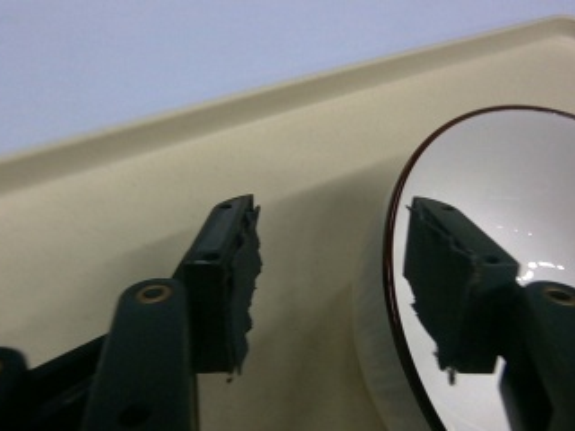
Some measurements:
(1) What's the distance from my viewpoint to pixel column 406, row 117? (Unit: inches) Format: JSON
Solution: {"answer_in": 7.6}
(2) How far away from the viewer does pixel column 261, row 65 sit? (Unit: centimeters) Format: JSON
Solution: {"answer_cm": 19.4}
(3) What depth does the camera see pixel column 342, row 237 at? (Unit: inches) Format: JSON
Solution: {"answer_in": 6.1}
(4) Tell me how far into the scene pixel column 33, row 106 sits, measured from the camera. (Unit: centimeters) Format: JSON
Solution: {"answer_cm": 15.7}
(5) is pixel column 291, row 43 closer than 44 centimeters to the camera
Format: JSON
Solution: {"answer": true}
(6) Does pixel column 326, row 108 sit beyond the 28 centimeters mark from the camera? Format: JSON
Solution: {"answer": false}
